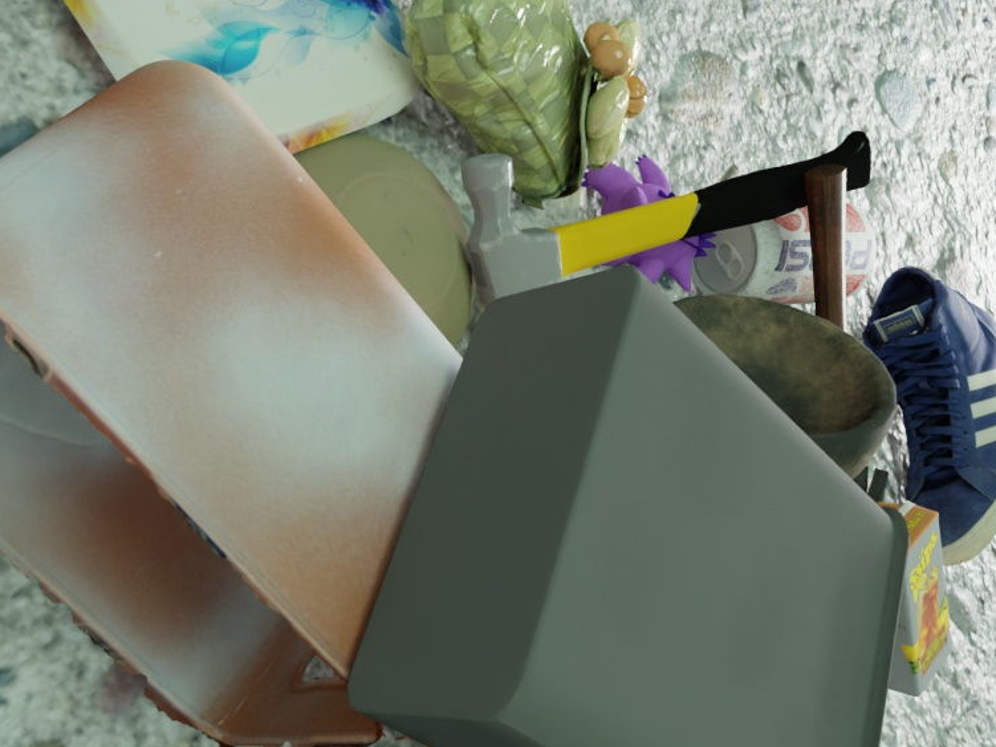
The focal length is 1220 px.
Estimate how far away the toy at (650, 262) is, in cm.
82.1
